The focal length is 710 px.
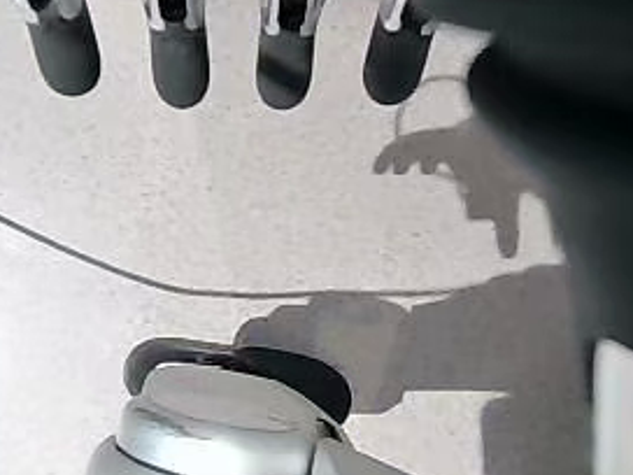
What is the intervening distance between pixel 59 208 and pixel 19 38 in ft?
0.435

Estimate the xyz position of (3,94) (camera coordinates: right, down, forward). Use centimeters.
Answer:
(-24.2, -11.1, 53.0)

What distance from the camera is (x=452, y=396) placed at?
2.116ft

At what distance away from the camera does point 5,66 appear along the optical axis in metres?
0.531

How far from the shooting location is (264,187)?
1.990 feet

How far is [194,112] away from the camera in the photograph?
58.9cm

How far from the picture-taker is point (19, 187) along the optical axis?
20.86 inches

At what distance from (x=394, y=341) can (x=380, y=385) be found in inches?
1.61

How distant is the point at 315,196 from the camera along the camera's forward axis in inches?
24.52

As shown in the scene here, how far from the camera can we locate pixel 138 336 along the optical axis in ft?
1.811

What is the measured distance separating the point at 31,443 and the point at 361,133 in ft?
1.253

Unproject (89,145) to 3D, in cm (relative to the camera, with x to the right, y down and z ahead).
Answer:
(-18.1, -7.4, 55.1)

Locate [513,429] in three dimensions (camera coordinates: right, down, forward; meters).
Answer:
(0.172, 0.173, 0.658)

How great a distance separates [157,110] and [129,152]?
0.139 ft

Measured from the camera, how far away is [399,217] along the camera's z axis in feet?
2.129

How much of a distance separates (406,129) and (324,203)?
0.345 ft

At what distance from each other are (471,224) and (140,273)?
0.998 feet

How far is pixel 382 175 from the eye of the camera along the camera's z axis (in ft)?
2.128
